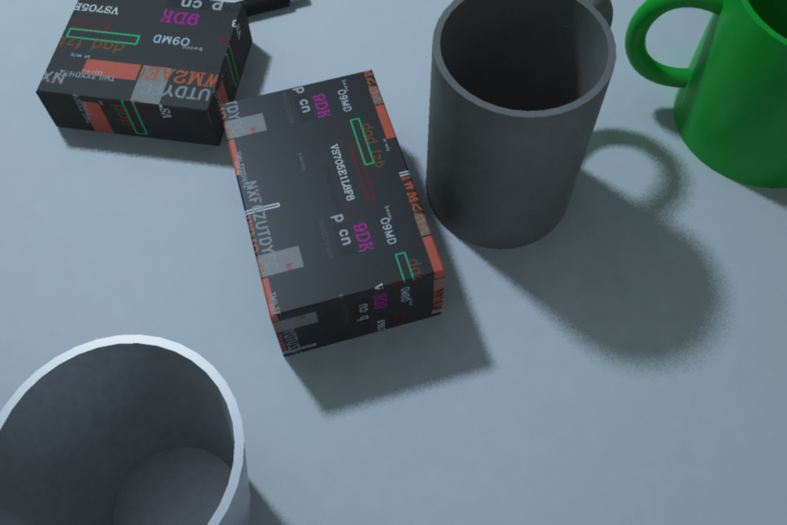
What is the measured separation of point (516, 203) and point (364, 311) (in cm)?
8.2

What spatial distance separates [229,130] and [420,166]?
101 mm

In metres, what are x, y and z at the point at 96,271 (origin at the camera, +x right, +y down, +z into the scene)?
(-0.143, 0.005, 0.388)

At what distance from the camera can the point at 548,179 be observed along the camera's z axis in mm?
344

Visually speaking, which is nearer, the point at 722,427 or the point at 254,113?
the point at 722,427

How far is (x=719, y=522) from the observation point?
33.0 cm

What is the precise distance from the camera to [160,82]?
405 millimetres

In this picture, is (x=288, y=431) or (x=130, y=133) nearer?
(x=288, y=431)

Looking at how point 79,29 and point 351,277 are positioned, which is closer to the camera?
point 351,277

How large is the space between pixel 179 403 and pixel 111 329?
0.084m

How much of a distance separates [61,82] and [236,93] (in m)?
0.088

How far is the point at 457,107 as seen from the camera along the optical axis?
31.5cm

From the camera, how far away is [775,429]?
348 mm

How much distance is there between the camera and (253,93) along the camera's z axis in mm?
439

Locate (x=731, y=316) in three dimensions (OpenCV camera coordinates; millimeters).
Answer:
(157, 25, 373)

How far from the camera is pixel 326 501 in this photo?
0.335 metres

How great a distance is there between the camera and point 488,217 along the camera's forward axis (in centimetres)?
36.8
